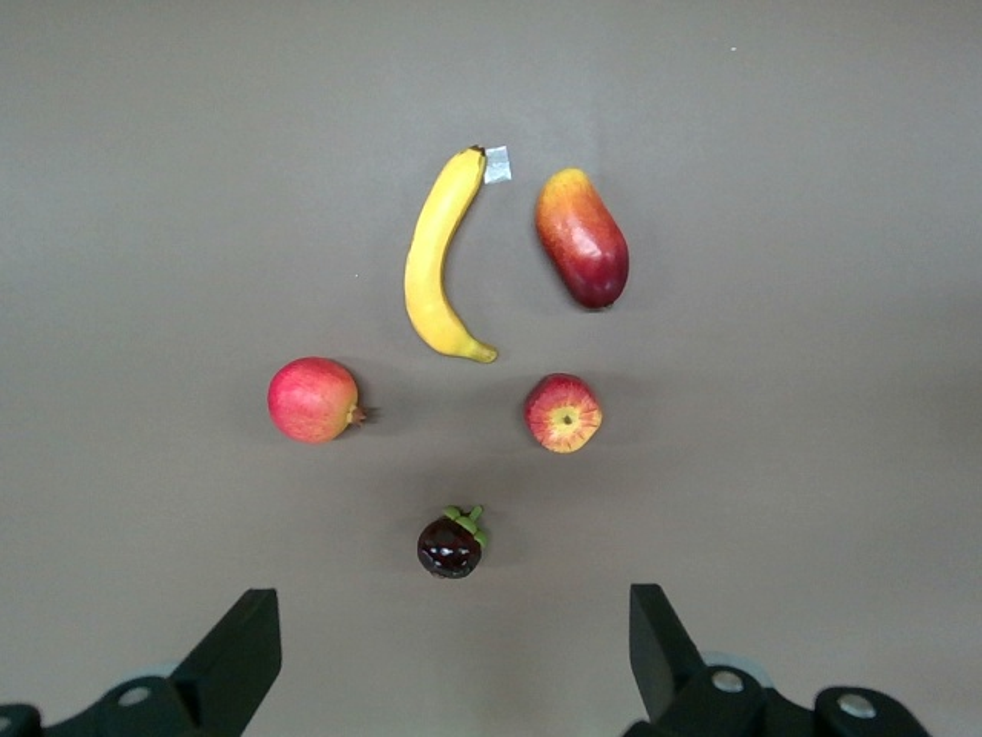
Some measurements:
[request] If the gripper fingers can only open to 0.14 m, is the pinkish-red round fruit at x=312, y=399 too wide to fit between them? Return JSON.
[reply] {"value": false}
[request] Which side of the image would the oblong red-yellow fruit at x=583, y=238 move toward on its way to the curved yellow banana, the left or the right? Return JSON.
[reply] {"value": "left"}
[request] Which way across the photo must the pinkish-red round fruit at x=312, y=399 be dragged so that it reaches the small red-and-yellow apple? Answer right or left. Return JSON.
[reply] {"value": "right"}
[request] Relative to the photo, should the small red-and-yellow apple be pushed down or up so it arrives at the oblong red-yellow fruit at x=583, y=238? Return JSON.
[reply] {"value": "up"}
[request] Is the width of the oblong red-yellow fruit at x=583, y=238 under 0.03 m? Return JSON.
[reply] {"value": false}
